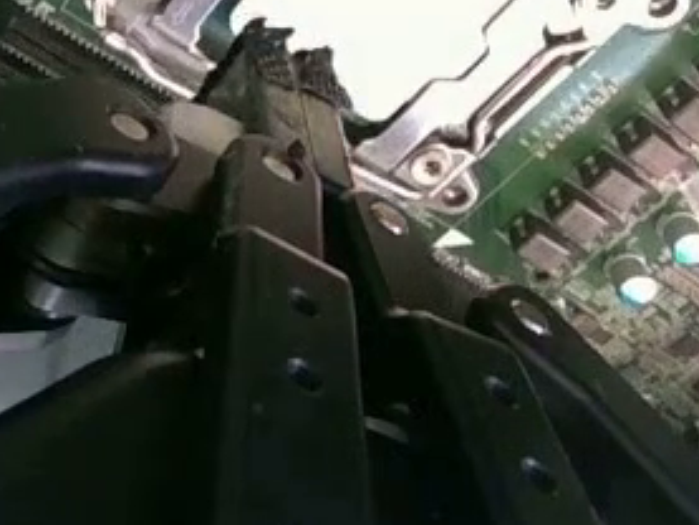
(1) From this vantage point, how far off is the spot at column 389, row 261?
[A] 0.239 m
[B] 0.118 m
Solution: B
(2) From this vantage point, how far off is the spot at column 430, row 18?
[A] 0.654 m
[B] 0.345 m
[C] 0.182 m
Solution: C
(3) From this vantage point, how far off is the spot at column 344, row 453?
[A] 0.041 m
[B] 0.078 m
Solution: B
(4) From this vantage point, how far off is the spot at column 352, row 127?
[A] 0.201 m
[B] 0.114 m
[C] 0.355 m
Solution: A
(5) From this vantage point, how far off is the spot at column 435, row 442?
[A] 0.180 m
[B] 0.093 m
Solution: B
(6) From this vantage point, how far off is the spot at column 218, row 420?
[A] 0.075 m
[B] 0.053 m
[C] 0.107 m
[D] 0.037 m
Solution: A
